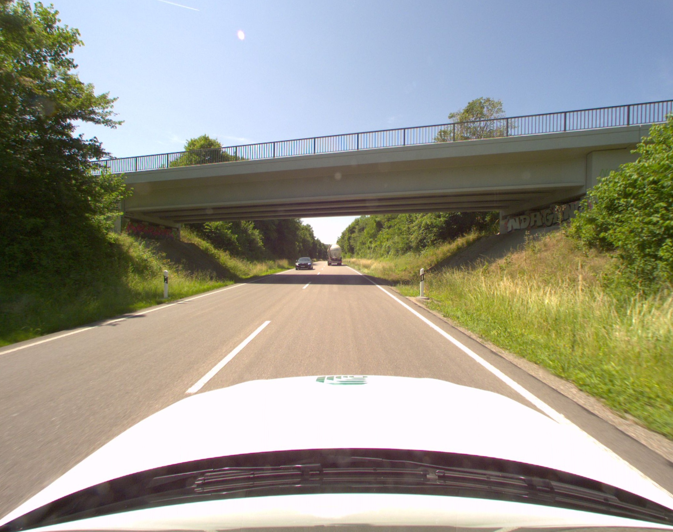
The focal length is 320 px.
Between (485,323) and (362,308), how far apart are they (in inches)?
134

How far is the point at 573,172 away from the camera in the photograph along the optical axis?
15.8 metres

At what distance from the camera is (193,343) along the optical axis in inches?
230

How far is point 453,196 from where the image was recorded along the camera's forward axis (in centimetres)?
1924

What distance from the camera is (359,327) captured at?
6.90 metres

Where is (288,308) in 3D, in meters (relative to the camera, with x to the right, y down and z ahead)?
(-1.42, 1.23, 9.46)

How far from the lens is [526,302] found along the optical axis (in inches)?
325

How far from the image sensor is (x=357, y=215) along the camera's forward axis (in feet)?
84.2

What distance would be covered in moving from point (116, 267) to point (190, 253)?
11.0m

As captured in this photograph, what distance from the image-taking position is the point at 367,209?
2278cm

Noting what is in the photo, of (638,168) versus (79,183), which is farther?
(79,183)

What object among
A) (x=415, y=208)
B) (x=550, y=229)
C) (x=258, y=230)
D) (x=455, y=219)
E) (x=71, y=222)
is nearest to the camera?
(x=71, y=222)

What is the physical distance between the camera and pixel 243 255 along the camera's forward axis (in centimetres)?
3889

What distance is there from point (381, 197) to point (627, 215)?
11581mm

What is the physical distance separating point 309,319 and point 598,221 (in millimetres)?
9862

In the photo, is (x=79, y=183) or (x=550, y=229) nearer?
(x=79, y=183)

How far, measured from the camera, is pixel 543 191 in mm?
18120

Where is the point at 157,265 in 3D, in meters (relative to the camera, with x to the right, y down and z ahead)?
(-10.49, -0.07, 18.70)

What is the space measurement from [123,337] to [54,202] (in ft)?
34.6

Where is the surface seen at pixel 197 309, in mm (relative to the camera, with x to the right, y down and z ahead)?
(-4050, 1248, 9299)

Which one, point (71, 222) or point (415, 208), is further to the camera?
point (415, 208)

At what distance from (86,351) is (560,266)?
12979 mm

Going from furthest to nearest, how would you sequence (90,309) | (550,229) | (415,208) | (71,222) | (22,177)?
(415,208) → (550,229) → (71,222) → (22,177) → (90,309)
